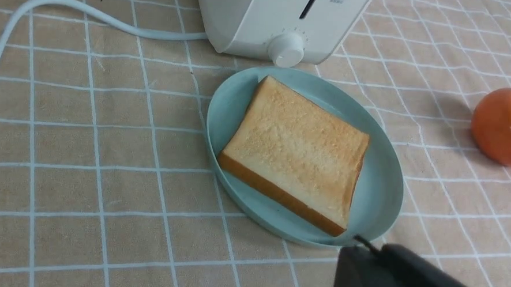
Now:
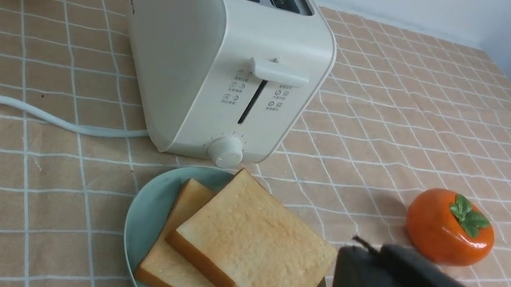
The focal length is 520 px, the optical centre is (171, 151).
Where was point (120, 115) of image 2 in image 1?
[177, 19]
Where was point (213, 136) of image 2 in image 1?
[274, 34]
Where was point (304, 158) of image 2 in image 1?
[365, 61]
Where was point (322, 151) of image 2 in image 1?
[384, 54]
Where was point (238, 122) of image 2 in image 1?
[300, 17]
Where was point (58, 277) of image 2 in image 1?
[126, 167]
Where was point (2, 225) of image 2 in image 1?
[72, 120]
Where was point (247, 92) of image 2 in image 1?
out of view
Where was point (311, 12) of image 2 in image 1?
out of view
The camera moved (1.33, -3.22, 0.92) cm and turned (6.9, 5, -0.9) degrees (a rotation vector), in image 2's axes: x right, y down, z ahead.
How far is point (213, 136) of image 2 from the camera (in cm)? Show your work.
In image 1: (274, 34)
Lens distortion: small
Without the rotation = (274, 34) rotated by (-6.9, -5, 0.9) degrees = (227, 101)
Disparity in y = 101 − 136 = -35 px
Pixels from centre = 101 − 151 = -50 px
Depth = (focal length × move down − pixels from centre × move ahead) ÷ disparity = (520 × (-3.22) − (-50) × 0.92) ÷ (-35) = (-1674.4 − (-46)) ÷ (-35) = -1628.4 ÷ (-35) = 46.5 cm
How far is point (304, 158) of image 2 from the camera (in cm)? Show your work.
In image 1: (365, 61)
Lens distortion: small
Without the rotation = (365, 61) rotated by (-6.9, -5, 0.9) degrees = (313, 129)
Disparity in y = 129 − 158 = -29 px
Pixels from centre = 129 − 151 = -22 px
Depth = (focal length × move down − pixels from centre × move ahead) ÷ disparity = (520 × (-3.22) − (-22) × 0.92) ÷ (-29) = (-1674.4 − (-20.24)) ÷ (-29) = -1654.16 ÷ (-29) = 57.0 cm
